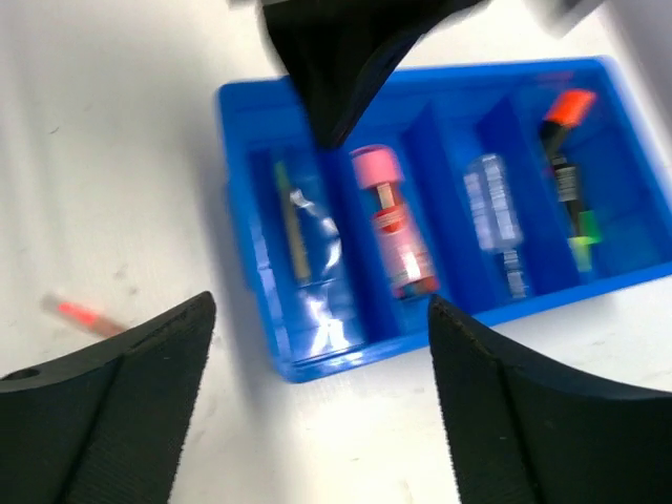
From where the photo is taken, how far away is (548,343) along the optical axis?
368 mm

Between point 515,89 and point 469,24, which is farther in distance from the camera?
point 469,24

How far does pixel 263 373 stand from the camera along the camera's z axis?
12.14 inches

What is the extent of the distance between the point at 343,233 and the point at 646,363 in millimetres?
315

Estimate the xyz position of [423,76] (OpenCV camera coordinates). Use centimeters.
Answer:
(6.6, -13.7, 30.8)

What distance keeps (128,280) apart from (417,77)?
0.263 meters

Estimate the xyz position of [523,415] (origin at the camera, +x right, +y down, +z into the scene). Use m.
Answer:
(0.034, 0.029, 0.074)

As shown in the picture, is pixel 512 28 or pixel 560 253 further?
pixel 512 28

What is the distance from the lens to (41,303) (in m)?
0.286

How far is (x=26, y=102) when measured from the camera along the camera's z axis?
319 mm

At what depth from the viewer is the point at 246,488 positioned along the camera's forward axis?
0.940ft

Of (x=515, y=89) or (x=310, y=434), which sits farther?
(x=515, y=89)

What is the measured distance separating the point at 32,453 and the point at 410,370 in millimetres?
297

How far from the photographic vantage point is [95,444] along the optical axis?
3.07 inches

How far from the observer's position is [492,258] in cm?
36.9

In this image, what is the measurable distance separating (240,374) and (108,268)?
0.125 m

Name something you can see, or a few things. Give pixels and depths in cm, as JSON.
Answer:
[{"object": "fat pink marker", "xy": [390, 227], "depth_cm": 31.3}, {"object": "orange cap", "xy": [568, 107], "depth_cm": 37.3}, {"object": "thin yellow pen", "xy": [292, 216], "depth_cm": 34.0}, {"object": "green cap", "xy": [585, 225], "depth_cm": 38.5}]

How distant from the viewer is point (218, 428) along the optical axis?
29.2 centimetres
